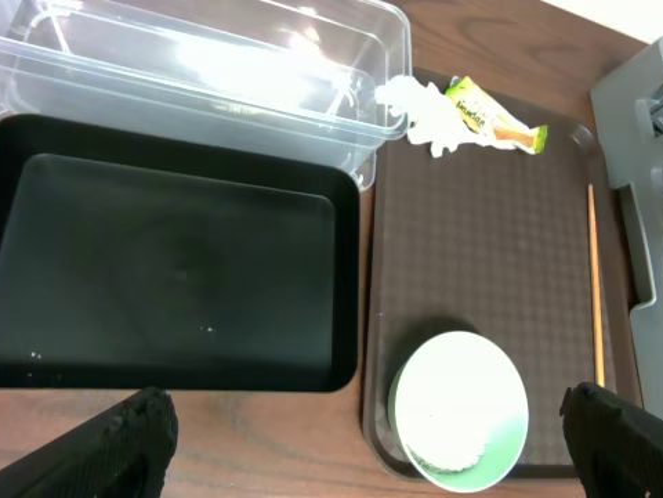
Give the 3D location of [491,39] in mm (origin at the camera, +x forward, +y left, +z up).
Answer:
(557, -205, 268)

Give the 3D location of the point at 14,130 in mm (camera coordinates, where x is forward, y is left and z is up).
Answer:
(338, 226, 85)

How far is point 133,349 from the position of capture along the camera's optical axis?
1.119 ft

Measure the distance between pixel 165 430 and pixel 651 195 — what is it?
55.9cm

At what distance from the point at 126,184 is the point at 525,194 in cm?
40.3

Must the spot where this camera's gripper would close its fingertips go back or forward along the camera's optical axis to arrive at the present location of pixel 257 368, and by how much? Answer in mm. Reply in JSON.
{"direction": "forward", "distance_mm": 264}

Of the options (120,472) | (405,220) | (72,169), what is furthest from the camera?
(405,220)

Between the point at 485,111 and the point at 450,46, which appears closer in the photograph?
the point at 485,111

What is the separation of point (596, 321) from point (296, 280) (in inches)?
12.93

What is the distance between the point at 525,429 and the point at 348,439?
0.143 metres

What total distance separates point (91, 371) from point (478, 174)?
401 mm

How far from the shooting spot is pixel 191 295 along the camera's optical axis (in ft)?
1.192

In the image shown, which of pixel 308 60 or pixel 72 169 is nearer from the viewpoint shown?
pixel 72 169

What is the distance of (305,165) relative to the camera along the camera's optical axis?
1.260 ft

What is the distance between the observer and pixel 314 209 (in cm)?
41.4

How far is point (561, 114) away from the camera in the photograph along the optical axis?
1.745 feet

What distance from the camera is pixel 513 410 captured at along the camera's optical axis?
362 millimetres

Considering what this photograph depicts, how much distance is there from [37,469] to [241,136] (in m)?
0.316

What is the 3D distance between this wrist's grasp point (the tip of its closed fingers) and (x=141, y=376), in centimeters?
28.8

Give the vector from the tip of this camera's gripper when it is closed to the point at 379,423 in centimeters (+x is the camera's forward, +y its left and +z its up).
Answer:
(27.5, -3.4, -11.1)

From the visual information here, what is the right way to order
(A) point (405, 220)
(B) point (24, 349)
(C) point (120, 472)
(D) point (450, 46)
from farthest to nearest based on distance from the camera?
(D) point (450, 46) > (A) point (405, 220) > (B) point (24, 349) > (C) point (120, 472)

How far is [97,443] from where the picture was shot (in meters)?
0.073

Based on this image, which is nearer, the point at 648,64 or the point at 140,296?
the point at 140,296

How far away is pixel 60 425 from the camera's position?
31.7 centimetres

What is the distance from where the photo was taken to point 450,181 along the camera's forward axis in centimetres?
46.8

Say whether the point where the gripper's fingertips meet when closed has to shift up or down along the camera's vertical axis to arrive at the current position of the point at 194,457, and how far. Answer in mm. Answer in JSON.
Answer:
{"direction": "down", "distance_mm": 117}

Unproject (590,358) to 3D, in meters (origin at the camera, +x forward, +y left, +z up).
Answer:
(0.446, -0.271, -0.115)
